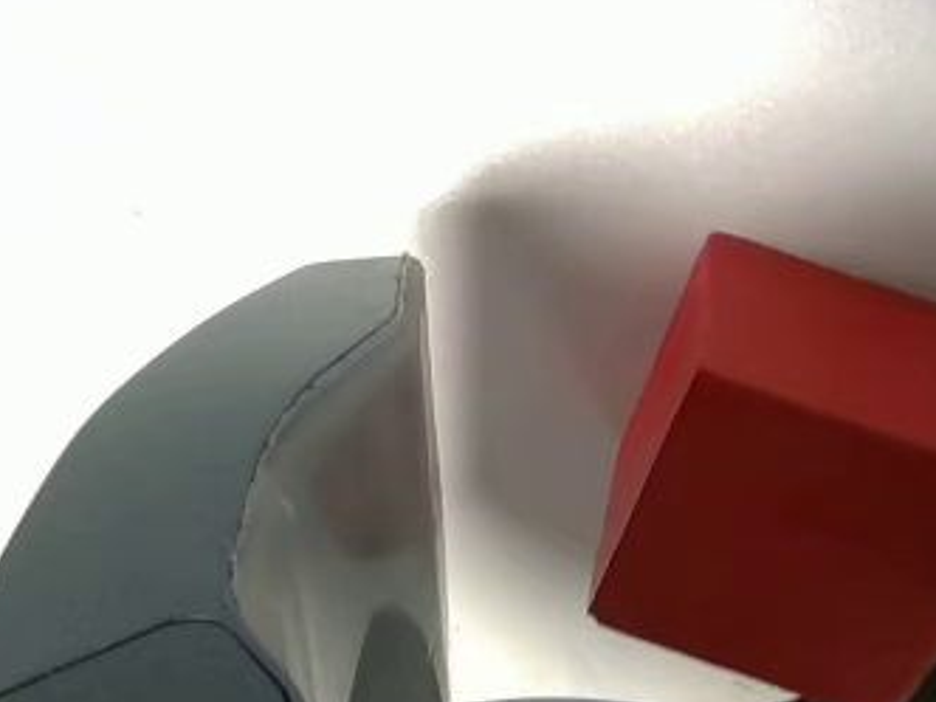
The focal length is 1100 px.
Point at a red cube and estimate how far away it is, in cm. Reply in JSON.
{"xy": [827, 480], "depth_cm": 12.3}
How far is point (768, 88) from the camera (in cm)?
14.3
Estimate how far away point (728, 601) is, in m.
0.134
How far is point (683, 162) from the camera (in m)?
0.151
